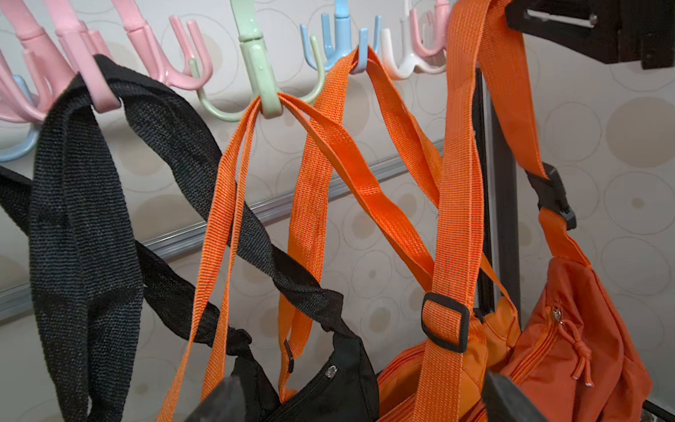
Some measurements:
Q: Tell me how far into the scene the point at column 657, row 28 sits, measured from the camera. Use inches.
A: Roughly 5.9 inches.
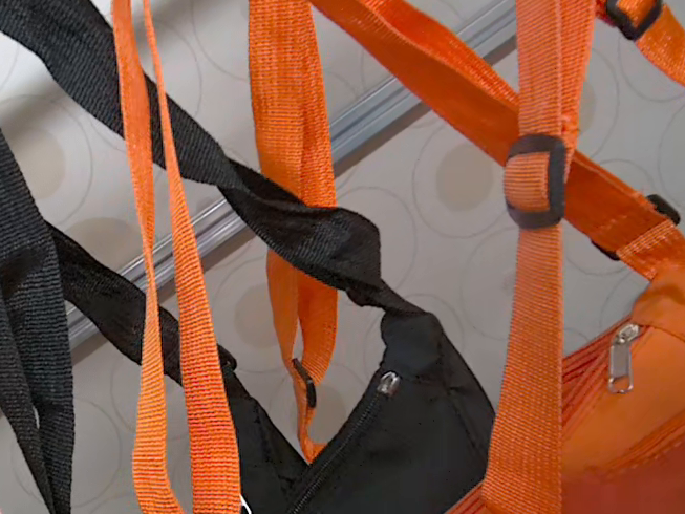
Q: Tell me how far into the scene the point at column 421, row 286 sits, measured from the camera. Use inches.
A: Roughly 28.8 inches.
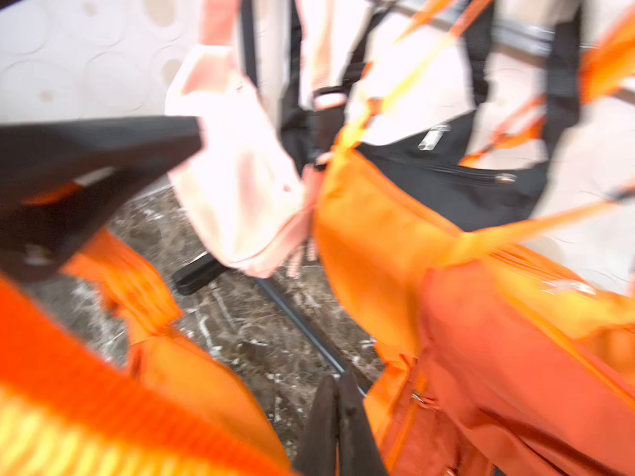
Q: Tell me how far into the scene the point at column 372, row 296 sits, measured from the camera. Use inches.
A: Roughly 12.4 inches.
